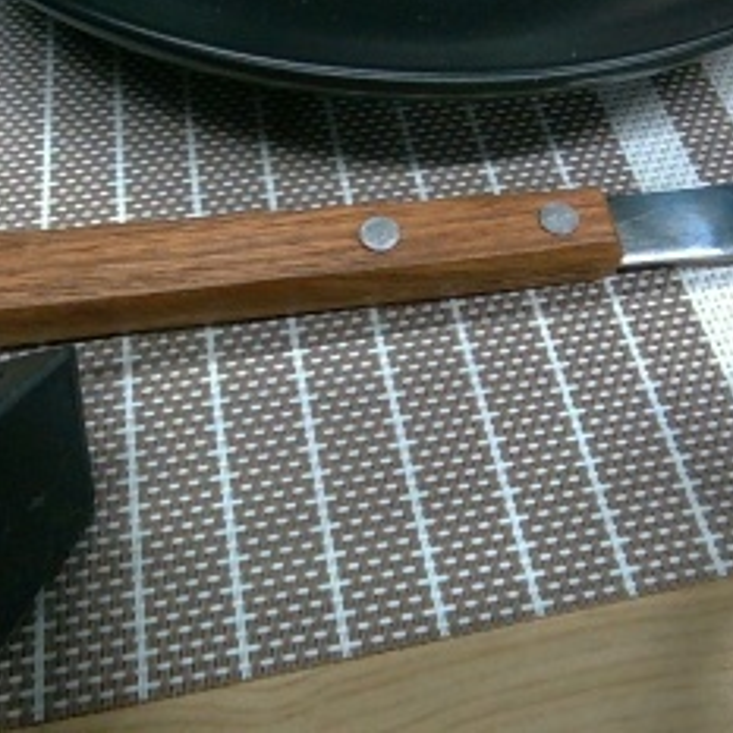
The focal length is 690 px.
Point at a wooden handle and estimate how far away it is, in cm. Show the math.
Pixel: (83, 284)
Edges: (279, 211), (286, 311)
Apparent size = √((286 - 279)² + (311 - 211)²) = 100 px
True size ≈ 1.5 cm
Distance = focal length × true size / apparent size = 690 × 1.5 / 100 = 10.3 cm
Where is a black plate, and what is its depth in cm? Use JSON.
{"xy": [350, 33], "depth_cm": 11.2}
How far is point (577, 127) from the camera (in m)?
0.125
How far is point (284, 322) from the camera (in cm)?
10.8
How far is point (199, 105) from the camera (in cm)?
12.7
